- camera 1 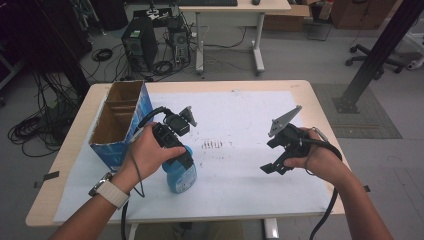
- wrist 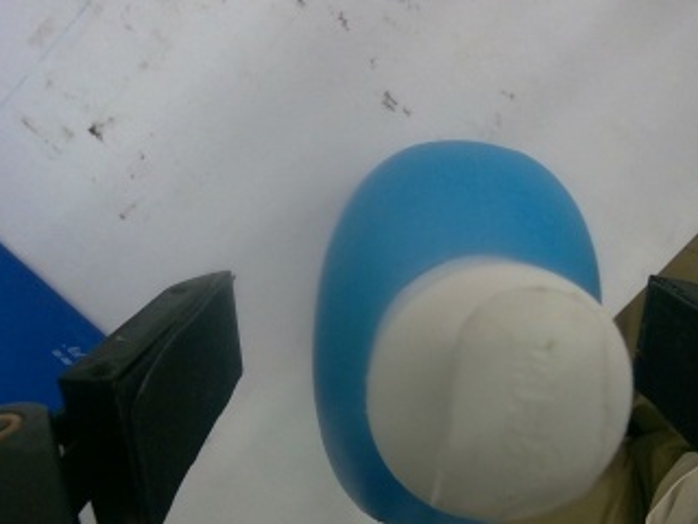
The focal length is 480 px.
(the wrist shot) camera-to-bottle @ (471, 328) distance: 0.047 meters
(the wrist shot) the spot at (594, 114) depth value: 0.228 meters
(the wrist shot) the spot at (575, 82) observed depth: 0.227 meters
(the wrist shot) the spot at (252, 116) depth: 0.237 meters
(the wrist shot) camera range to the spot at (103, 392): 0.064 meters
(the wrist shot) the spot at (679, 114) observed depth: 0.226 meters
